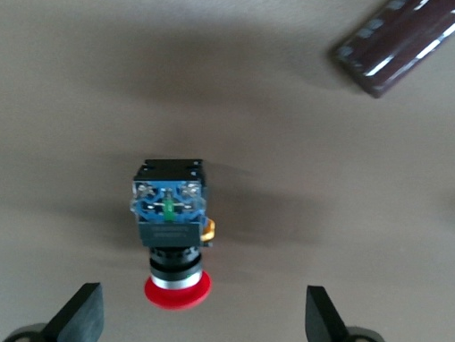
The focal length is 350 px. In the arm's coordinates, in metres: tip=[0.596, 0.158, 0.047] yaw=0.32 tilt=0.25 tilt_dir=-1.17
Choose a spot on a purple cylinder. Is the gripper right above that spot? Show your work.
Purple cylinder: pixel (423, 15)
Going straight down, the gripper lands at: (209, 234)
Error right in the image: about 0.094 m
Error up in the image: about 0.122 m
Image right, in the arm's axes = (cos(yaw), sin(yaw)) = (cos(0.32), sin(0.32)) = (0.949, 0.315)
Image up, in the arm's axes = (-sin(yaw), cos(yaw)) = (-0.315, 0.949)
Move = error right * image right + error up * image up = 0.094 * (0.949, 0.315) + 0.122 * (-0.315, 0.949) = (0.051, 0.145) m
Target = tip + move = (0.596, 0.158) + (0.051, 0.145) = (0.647, 0.303) m
Distance to move = sqrt(0.051^2 + 0.145^2) = 0.154 m
Lined up (within 0.02 m)? 0.154 >= 0.02, so no
